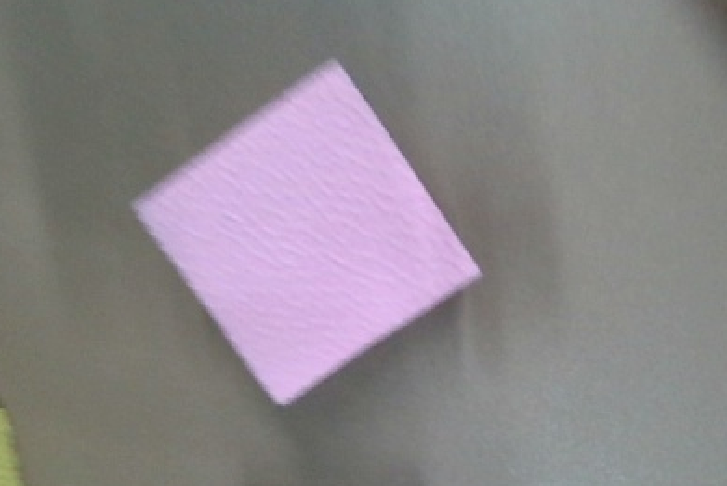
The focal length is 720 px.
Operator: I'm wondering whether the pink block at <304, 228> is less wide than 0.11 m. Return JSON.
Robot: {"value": true}
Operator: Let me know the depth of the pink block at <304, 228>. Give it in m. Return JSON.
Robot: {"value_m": 0.170}
